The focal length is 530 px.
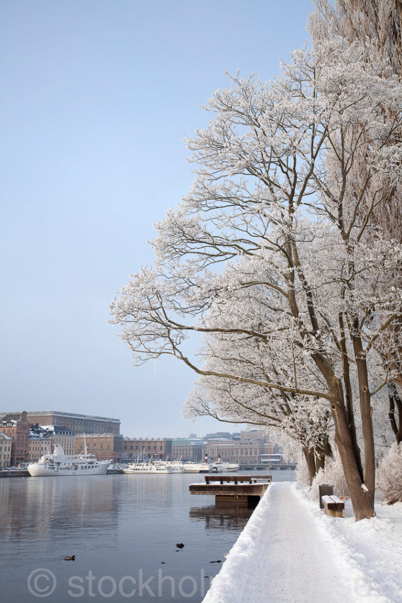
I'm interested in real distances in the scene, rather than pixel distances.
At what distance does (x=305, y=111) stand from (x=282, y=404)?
15.5 metres

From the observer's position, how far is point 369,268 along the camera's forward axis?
12.7 meters

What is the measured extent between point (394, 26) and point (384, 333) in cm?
1010

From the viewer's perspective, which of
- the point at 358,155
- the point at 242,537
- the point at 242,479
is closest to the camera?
the point at 242,537

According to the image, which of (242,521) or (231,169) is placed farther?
(242,521)

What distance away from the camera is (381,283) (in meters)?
15.9

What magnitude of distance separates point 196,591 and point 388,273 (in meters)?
9.70

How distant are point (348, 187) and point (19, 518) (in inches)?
985

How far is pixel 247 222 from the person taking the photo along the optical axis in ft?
43.5

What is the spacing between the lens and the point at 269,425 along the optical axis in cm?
2767

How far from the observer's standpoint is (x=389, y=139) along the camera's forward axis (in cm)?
1551

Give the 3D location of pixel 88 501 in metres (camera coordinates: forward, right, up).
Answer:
(42.62, -9.11, -16.19)

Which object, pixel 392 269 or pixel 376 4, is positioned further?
pixel 376 4

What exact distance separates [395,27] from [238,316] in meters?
11.1

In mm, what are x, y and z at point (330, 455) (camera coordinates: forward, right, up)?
(25547, 6290, -7476)

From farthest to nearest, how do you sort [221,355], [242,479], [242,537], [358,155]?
[242,479]
[221,355]
[358,155]
[242,537]

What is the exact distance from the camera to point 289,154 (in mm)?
13219

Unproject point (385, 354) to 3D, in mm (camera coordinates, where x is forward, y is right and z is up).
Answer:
(16656, 5834, -1687)

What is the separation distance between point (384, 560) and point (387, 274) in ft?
26.9

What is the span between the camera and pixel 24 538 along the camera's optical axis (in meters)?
21.7

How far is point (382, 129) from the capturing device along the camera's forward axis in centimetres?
1407

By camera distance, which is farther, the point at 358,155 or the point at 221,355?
the point at 221,355

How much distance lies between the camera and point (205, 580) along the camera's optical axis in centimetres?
1358
